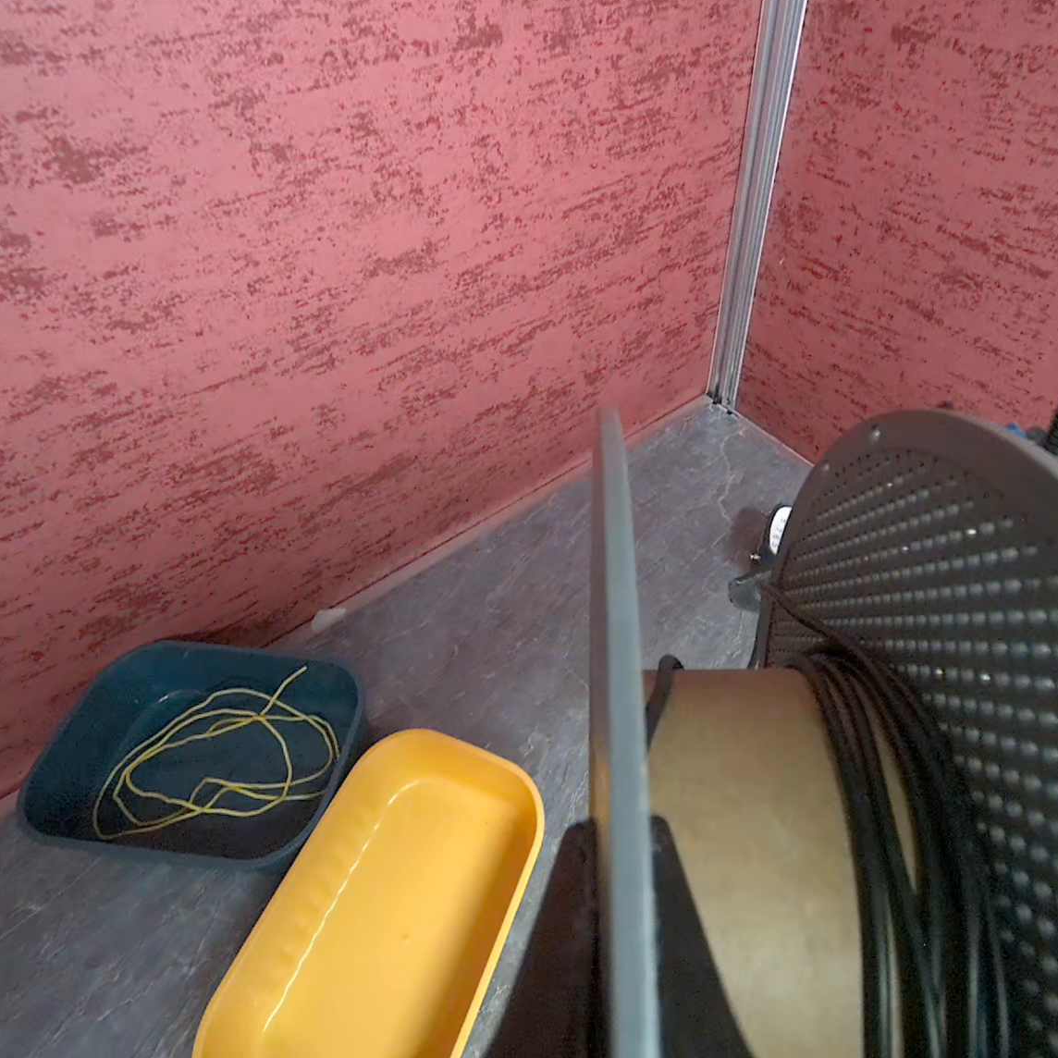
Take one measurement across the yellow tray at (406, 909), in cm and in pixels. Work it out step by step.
Physical size ≈ 16.7 cm
Opposite edges: (282, 882), (496, 965)
Size in pixels = √((496 − 282)² + (965 − 882)²) = 230 px
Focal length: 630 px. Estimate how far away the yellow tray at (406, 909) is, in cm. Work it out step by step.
Distance from the camera = focal length × physical size / size in pixels = 630 × 16.7 / 230 = 45.7 cm
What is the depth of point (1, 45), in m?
0.325
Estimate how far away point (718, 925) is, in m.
0.097
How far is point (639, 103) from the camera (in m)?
0.610
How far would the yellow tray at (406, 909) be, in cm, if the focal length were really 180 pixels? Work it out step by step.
Distance from the camera = focal length × physical size / size in pixels = 180 × 16.7 / 230 = 13.1 cm
